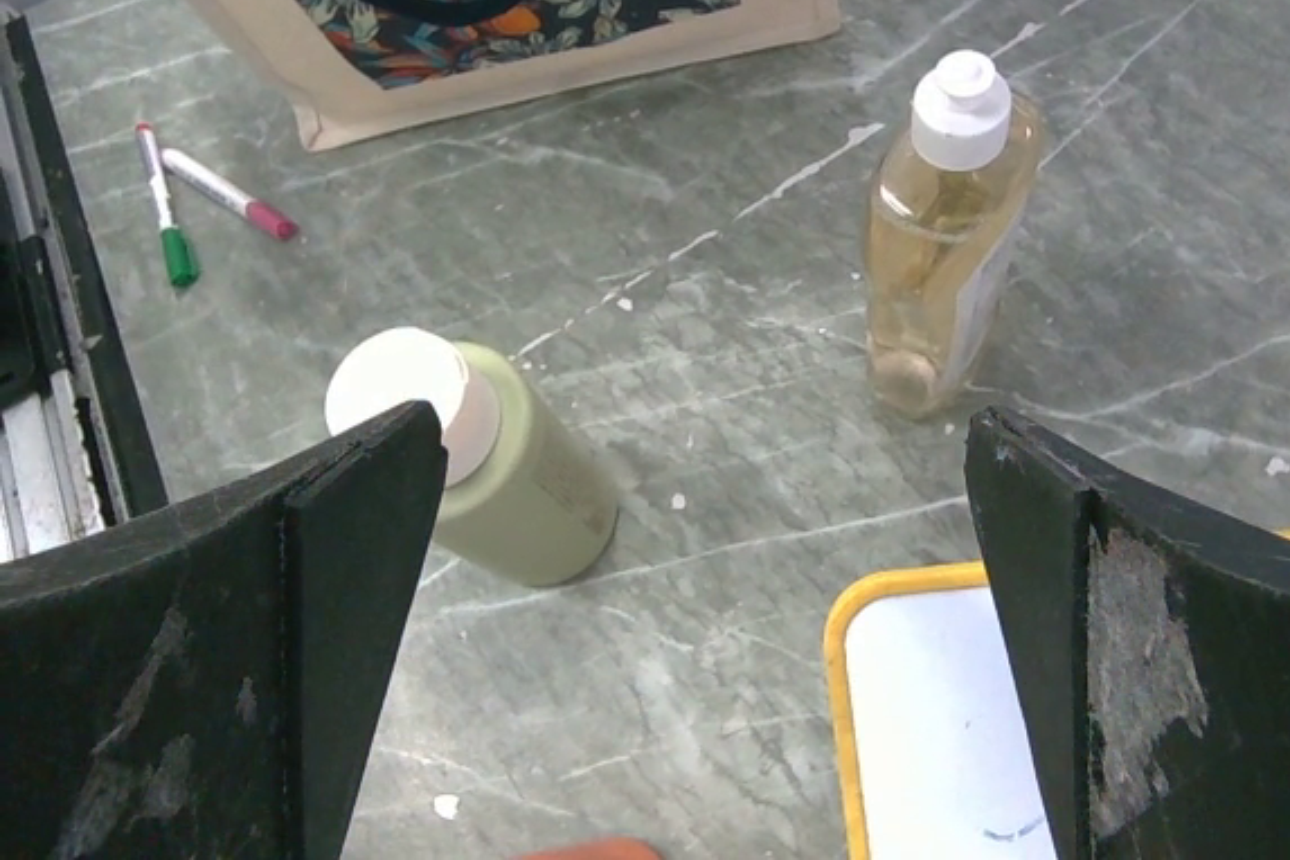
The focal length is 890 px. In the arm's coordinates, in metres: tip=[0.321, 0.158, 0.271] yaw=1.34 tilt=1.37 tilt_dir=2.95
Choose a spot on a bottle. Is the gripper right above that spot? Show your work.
Bottle: pixel (953, 183)
Going straight down, the gripper lands at: (819, 636)
Error right in the image ~ 0.058 m
Error up in the image ~ 0.117 m
Image right, in the arm's axes = (cos(yaw), sin(yaw)) = (cos(1.34), sin(1.34)) = (0.229, 0.973)
Image up, in the arm's axes = (-sin(yaw), cos(yaw)) = (-0.973, 0.229)
Move = error right * image right + error up * image up = 0.058 * (0.229, 0.973) + 0.117 * (-0.973, 0.229) = (-0.101, 0.083) m
Target = tip + move = (0.321, 0.158) + (-0.101, 0.083) = (0.220, 0.241) m
Length of the move = sqrt((-0.101)**2 + 0.083**2) = 0.131 m
Lined up (within 0.02 m)? 0.131 >= 0.02, so no
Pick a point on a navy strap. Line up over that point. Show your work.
Navy strap: pixel (442, 10)
Going straight down, the gripper lands at: (819, 636)
Error right in the image ~ -0.168 m
Error up in the image ~ 0.278 m
Image right, in the arm's axes = (cos(yaw), sin(yaw)) = (cos(1.34), sin(1.34)) = (0.229, 0.973)
Image up, in the arm's axes = (-sin(yaw), cos(yaw)) = (-0.973, 0.229)
Move = error right * image right + error up * image up = -0.168 * (0.229, 0.973) + 0.278 * (-0.973, 0.229) = (-0.309, -0.100) m
Target = tip + move = (0.321, 0.158) + (-0.309, -0.100) = (0.012, 0.058) m
Length of the move = sqrt((-0.309)**2 + (-0.100)**2) = 0.325 m
Lined up already (within 0.02 m)? 0.325 >= 0.02, so no
